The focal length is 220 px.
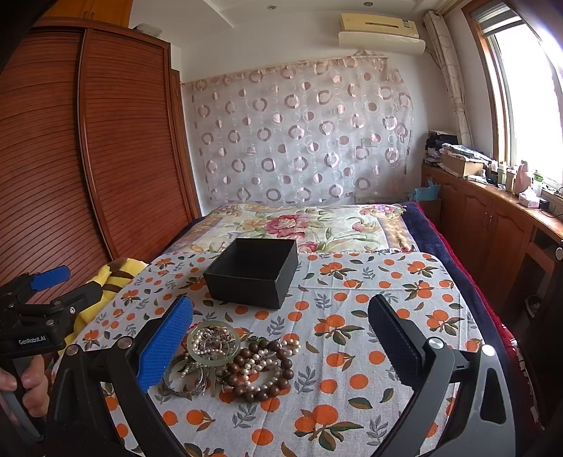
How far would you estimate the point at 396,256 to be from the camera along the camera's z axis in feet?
1.306

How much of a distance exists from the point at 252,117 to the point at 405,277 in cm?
211.9

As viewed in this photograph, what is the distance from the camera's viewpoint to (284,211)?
4.866 ft

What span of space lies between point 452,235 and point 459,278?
100.5 cm

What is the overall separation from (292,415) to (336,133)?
215.3 centimetres

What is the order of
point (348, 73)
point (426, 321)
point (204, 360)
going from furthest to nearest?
point (348, 73) > point (426, 321) > point (204, 360)

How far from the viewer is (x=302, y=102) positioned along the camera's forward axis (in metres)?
1.799

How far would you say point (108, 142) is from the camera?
717 millimetres

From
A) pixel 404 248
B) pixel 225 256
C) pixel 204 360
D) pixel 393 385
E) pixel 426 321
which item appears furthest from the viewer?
pixel 404 248

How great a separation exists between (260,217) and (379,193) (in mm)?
1322

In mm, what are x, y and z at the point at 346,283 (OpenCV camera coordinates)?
(114, 80, 355)

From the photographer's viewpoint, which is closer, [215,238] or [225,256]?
[225,256]

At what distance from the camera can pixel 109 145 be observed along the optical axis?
726mm

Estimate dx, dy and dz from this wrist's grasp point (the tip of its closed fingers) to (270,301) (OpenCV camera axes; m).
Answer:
(-0.016, 0.060, 0.186)

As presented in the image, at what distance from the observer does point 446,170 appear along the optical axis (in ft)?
4.533

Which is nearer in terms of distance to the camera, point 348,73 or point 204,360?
point 204,360

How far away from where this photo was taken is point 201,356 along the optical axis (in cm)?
23.6

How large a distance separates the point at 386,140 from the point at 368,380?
215.5 centimetres

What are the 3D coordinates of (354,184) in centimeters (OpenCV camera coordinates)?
(75.2, -53.4, 207.2)

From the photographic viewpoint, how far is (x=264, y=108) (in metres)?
1.883

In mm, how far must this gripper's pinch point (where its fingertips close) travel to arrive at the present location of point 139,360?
89

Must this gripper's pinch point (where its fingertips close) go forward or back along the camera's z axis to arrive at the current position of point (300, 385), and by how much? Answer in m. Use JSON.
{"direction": "forward", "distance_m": 0.073}

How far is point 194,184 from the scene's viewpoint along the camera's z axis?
2320 millimetres

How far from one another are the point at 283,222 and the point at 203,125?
62.53 inches

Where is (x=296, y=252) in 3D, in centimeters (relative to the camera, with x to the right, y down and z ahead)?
(3.0, 2.9, 40.3)

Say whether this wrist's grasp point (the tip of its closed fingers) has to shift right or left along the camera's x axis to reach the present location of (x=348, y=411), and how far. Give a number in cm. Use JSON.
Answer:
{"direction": "right", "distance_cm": 6.9}

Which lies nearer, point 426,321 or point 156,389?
point 156,389
